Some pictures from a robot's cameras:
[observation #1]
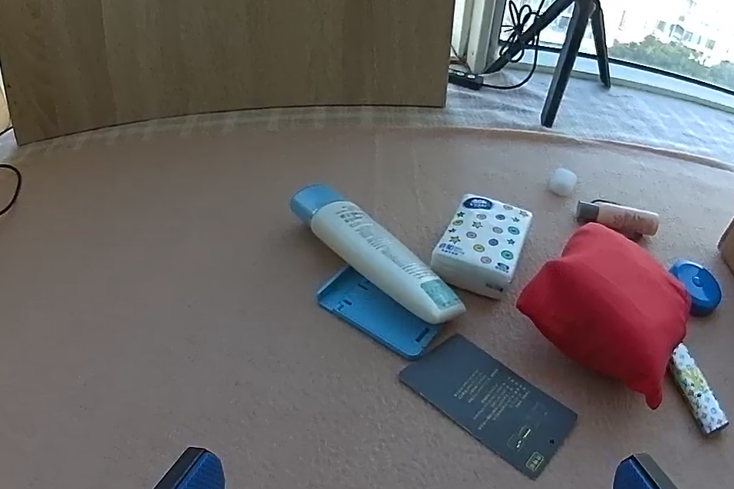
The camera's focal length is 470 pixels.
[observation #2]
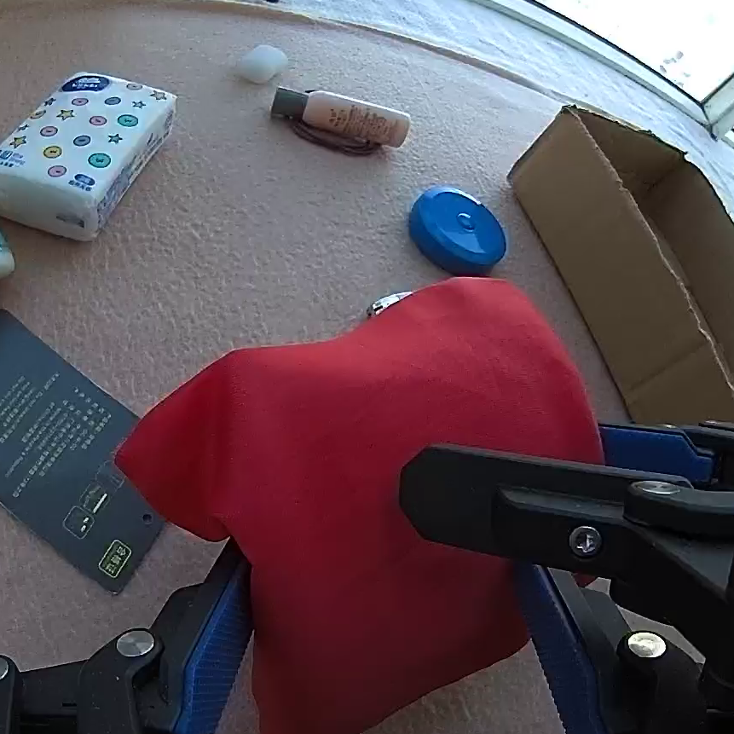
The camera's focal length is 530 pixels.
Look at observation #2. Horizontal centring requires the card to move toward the right.
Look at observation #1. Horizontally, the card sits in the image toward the right.
